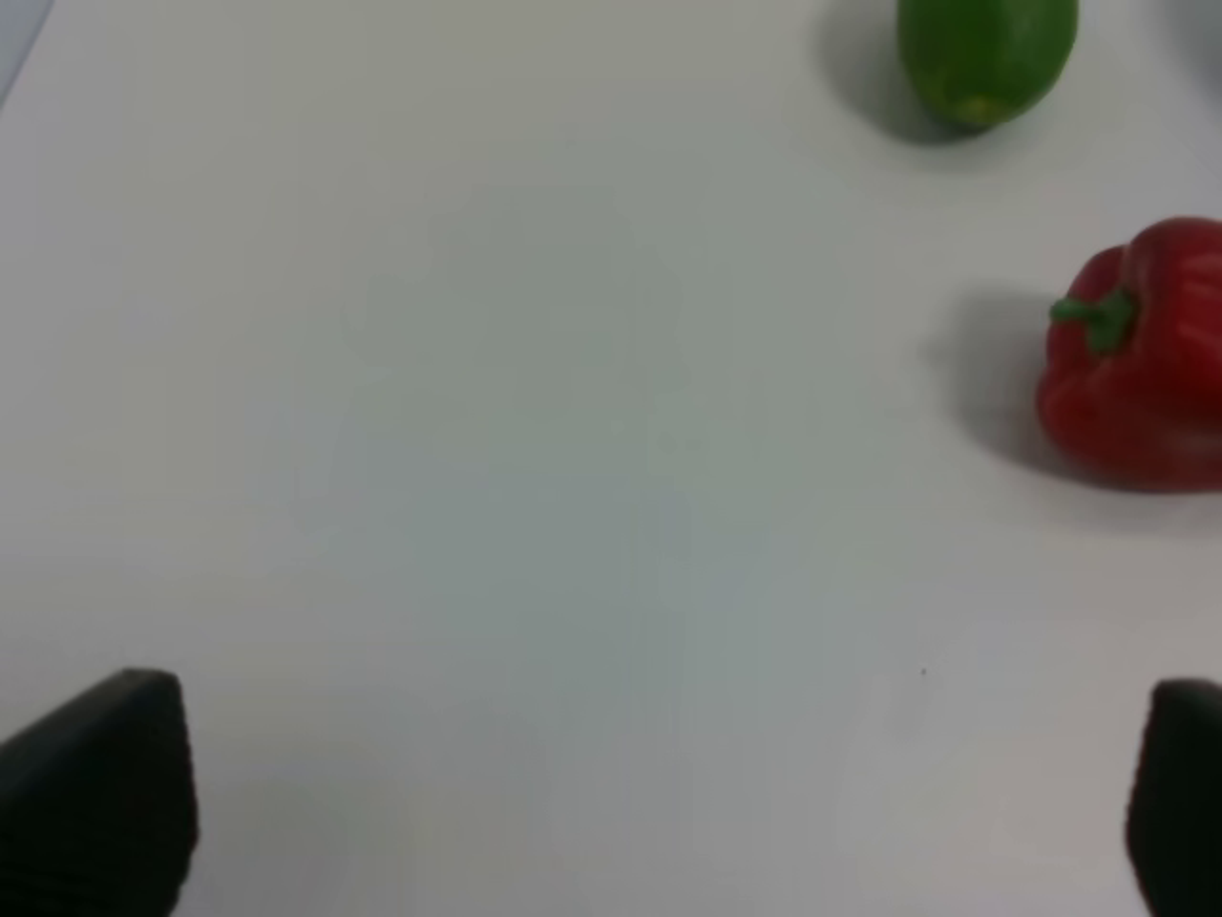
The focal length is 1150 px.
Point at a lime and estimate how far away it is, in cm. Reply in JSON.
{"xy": [982, 58], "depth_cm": 42.8}
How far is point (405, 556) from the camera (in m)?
0.382
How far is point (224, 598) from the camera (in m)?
0.372
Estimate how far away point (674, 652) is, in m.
0.371
